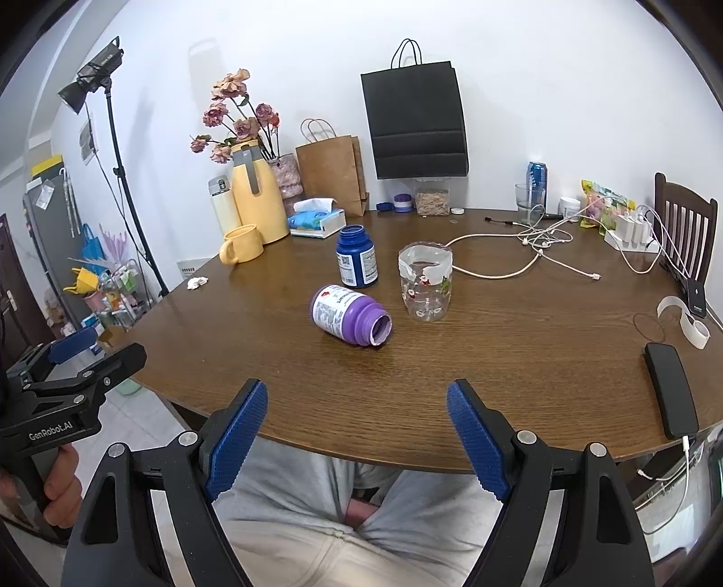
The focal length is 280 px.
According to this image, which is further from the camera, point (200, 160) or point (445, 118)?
point (200, 160)

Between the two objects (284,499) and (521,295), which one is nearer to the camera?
(284,499)

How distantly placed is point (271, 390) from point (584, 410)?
0.358 meters

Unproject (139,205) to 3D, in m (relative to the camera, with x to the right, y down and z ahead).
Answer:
(-1.291, -0.594, 1.189)

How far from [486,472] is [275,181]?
0.808 m

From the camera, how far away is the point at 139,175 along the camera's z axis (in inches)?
41.80

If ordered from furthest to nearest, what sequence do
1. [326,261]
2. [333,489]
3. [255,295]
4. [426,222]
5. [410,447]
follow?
[426,222] → [326,261] → [255,295] → [333,489] → [410,447]

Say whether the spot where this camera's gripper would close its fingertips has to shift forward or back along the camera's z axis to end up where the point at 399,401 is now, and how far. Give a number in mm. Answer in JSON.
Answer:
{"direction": "forward", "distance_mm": 145}

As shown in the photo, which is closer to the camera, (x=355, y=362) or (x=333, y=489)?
(x=355, y=362)

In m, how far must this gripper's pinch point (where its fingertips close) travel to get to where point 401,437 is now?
0.145

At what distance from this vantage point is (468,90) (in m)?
0.573

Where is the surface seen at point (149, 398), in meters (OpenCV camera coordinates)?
(-1.224, 0.544, 1.225)

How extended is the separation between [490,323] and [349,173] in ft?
2.119

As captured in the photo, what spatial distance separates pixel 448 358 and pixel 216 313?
415mm

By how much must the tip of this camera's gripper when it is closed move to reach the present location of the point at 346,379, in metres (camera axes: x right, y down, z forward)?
(-0.014, 0.048, 0.181)

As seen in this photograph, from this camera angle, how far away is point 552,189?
2.157ft

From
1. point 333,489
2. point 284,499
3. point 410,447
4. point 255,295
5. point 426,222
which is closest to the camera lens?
point 410,447

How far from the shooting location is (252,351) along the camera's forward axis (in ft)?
1.230

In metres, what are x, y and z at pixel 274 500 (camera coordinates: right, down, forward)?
(-0.115, 0.267, 0.300)

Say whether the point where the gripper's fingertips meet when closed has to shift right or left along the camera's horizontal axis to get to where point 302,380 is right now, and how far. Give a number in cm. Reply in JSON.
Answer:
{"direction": "left", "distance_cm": 6.7}

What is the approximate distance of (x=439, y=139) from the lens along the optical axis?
1.943ft

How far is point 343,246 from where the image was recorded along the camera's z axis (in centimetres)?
43.8

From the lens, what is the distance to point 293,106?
73.8 centimetres

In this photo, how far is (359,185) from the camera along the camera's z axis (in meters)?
0.807

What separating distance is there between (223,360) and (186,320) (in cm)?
19.1

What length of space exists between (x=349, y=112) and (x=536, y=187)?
601 millimetres

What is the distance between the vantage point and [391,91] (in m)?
0.558
